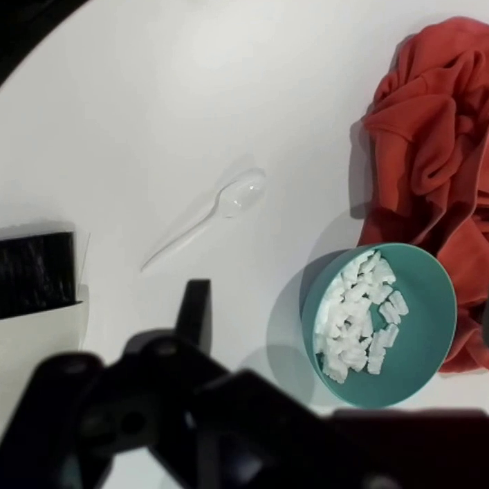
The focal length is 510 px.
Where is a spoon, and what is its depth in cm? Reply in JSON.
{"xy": [239, 194], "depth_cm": 50.0}
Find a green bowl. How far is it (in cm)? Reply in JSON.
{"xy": [415, 356], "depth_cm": 55.9}
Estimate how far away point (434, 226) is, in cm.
53.0
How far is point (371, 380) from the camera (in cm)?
55.5
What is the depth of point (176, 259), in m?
0.486
